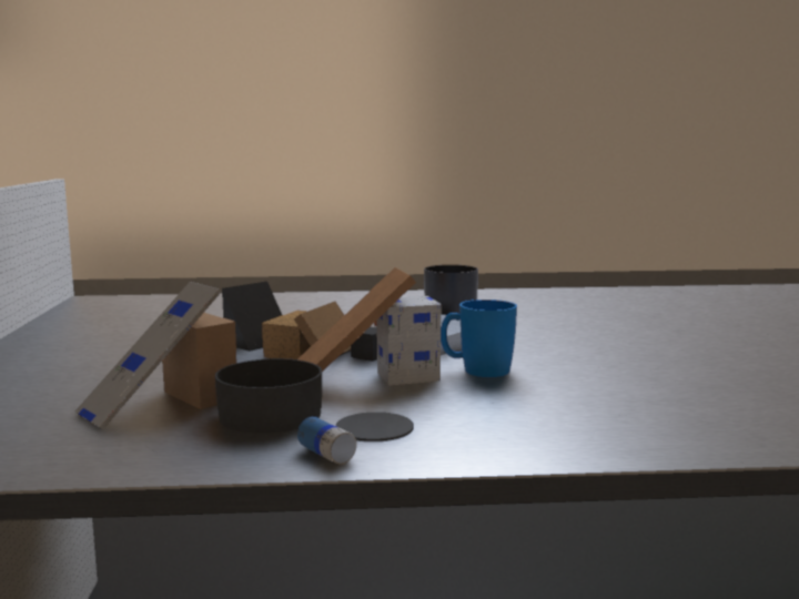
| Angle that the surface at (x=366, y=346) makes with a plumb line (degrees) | 0 |
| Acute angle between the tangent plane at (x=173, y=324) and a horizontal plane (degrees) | 41 |
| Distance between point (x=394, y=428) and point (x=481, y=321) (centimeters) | 25 |
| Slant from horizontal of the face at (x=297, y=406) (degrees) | 88 |
